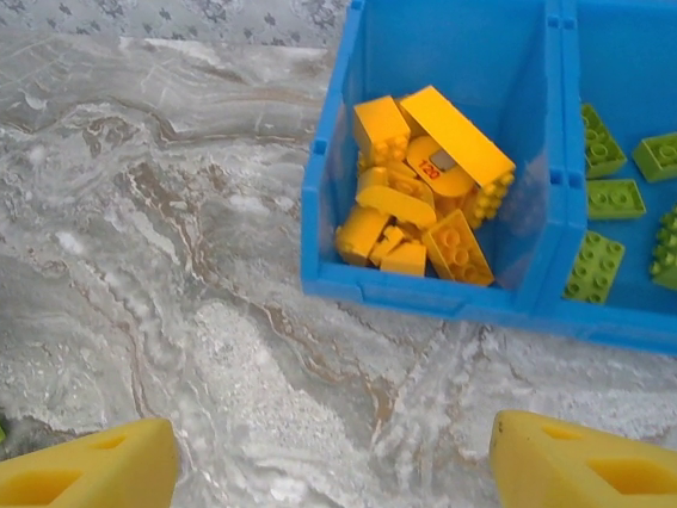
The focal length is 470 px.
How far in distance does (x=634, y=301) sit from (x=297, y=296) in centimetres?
25.7

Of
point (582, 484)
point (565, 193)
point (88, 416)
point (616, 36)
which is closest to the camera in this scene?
point (582, 484)

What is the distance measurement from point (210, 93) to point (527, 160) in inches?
12.17

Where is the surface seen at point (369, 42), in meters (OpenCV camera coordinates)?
(0.026, -0.176, 0.389)

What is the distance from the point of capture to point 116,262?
385mm

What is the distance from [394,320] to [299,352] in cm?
7.6

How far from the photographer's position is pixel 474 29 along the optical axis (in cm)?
37.2

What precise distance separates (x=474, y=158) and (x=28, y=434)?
37.8 cm

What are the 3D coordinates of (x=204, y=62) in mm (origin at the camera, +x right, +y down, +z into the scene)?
(-140, -200, 485)

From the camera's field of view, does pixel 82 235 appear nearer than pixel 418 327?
No

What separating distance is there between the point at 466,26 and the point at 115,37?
0.376m

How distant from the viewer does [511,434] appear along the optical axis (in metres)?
0.084

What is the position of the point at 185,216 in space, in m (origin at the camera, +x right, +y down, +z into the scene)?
(-0.133, -0.033, 0.402)

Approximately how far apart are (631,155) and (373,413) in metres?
0.318

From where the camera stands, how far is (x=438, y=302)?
0.314 metres

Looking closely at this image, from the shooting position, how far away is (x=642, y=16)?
34.5 centimetres

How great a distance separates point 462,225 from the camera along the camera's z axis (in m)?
0.343

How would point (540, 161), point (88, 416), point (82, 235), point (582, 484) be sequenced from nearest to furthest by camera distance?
1. point (582, 484)
2. point (540, 161)
3. point (88, 416)
4. point (82, 235)

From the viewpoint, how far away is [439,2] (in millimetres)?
358

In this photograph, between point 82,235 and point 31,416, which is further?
point 82,235

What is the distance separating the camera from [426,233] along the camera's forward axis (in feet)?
1.110

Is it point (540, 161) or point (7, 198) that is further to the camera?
point (7, 198)

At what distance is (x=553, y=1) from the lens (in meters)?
0.343
